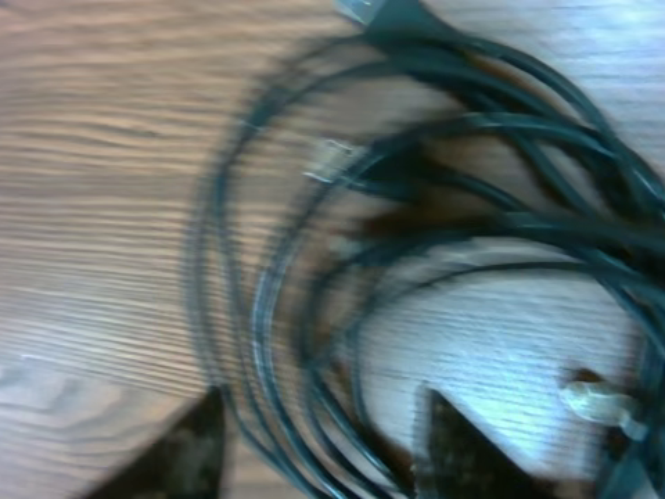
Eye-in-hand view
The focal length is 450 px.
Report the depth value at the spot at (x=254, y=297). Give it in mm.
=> approximately 157 mm
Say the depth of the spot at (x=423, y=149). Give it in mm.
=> approximately 125 mm
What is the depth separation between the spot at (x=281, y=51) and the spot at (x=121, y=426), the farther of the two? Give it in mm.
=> approximately 70 mm
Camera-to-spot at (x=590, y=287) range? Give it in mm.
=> approximately 122 mm
